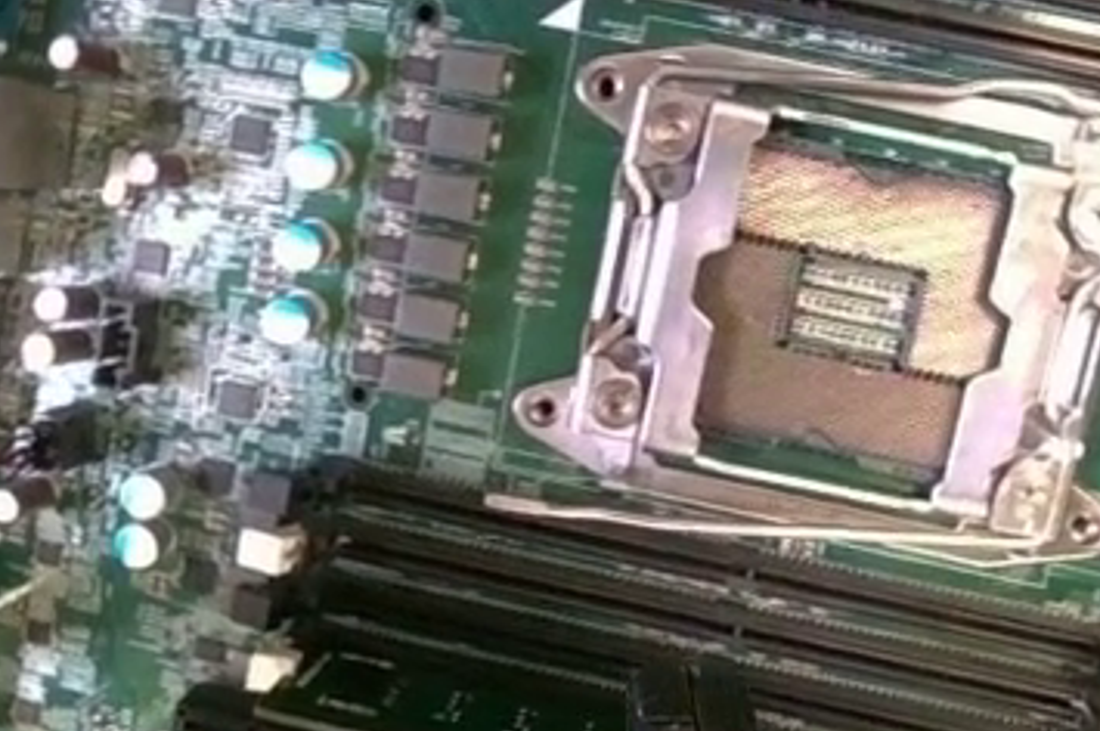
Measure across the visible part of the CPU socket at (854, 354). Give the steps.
Physical size: about 7.6 cm
Opposite edges: (834, 537), (884, 81)
Size in pixels = sqrt((884 - 834)^2 + (537 - 81)^2) = 459 px
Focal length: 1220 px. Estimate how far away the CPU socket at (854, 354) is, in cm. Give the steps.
Depth = focal length * physical size / size in pixels = 1220 * 7.6 / 459 = 20.2 cm
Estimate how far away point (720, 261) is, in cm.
20.2
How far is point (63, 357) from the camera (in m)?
0.210
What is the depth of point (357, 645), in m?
0.215
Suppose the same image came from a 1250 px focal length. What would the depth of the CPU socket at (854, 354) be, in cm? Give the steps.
Depth = focal length * physical size / size in pixels = 1250 * 7.6 / 459 = 20.7 cm
